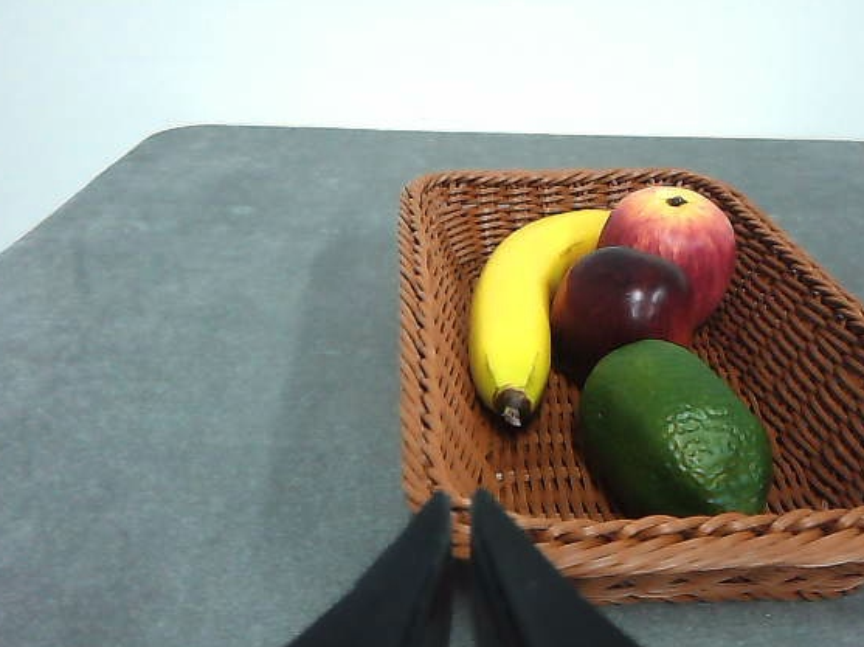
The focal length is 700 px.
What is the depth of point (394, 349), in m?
0.373
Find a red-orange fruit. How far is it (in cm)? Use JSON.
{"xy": [669, 233], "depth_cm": 33.4}
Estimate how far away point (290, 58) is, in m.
0.655
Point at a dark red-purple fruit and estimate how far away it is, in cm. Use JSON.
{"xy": [625, 295], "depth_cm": 29.7}
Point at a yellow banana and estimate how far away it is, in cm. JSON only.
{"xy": [515, 309], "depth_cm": 31.6}
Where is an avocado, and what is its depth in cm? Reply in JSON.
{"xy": [675, 429], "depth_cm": 23.4}
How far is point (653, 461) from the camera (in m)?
0.235
